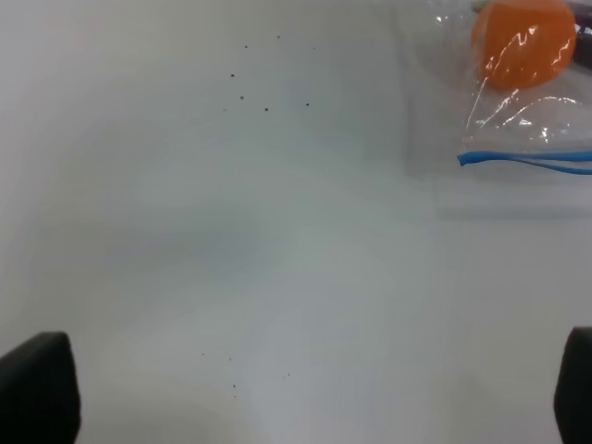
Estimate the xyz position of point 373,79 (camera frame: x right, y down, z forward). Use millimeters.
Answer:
(62, -113, 483)

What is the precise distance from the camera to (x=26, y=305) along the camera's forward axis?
0.40 meters

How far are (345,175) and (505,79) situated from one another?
152 mm

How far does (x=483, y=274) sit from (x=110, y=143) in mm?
285

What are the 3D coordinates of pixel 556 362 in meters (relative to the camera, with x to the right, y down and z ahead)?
(0.173, 0.093, 0.406)

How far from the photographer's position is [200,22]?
49.5 cm

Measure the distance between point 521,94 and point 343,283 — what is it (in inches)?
8.61

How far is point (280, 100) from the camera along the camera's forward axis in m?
0.47

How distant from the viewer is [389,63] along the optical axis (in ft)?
1.61

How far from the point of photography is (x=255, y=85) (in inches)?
18.67

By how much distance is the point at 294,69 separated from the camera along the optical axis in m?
0.48

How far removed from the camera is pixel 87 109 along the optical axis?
1.503 feet

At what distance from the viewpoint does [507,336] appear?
16.15 inches

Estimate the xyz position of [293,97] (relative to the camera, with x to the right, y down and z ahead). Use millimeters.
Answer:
(-2, -97, 472)

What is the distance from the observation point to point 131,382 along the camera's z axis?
1.263ft

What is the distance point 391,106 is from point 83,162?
0.775 feet

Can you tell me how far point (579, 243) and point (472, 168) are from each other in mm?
93

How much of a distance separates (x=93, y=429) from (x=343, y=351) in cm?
16.2
